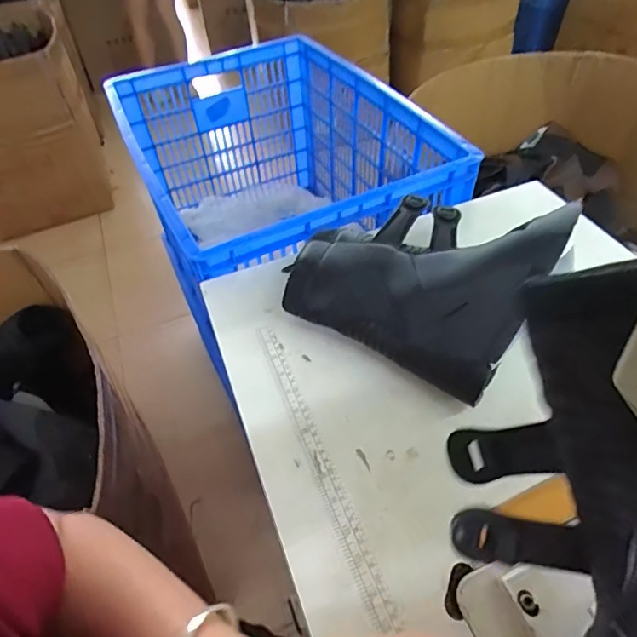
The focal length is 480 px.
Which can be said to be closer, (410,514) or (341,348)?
(410,514)

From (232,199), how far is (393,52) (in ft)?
4.851

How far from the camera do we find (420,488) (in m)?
0.441

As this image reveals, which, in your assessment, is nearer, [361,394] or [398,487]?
[398,487]

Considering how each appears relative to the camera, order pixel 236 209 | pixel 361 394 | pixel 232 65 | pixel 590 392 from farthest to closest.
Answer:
pixel 236 209 → pixel 232 65 → pixel 361 394 → pixel 590 392

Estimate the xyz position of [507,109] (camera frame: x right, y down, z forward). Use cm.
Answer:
(54.8, -60.8, 138.1)

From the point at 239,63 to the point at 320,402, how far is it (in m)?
0.964

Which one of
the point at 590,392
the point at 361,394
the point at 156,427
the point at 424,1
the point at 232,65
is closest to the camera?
the point at 590,392

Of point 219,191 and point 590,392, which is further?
point 219,191

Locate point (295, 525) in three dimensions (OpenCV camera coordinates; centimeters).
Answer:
(-2.1, 19.1, 43.8)

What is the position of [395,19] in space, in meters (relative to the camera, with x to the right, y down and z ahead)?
(0.350, -1.359, 2.156)

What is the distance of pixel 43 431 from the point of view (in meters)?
0.902

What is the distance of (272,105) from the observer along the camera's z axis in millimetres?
1241

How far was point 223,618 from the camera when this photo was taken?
0.968 feet

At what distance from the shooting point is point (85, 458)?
91.4cm

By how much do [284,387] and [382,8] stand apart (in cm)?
201.9

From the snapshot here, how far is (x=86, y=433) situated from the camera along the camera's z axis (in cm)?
92.1

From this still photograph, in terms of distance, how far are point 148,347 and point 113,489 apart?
1175mm

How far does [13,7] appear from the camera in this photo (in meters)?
1.886

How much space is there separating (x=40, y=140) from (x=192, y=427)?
1.221 metres

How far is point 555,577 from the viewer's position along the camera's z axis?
14.24 inches

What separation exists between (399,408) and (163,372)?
58.52 inches

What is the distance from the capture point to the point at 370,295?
54.7 centimetres
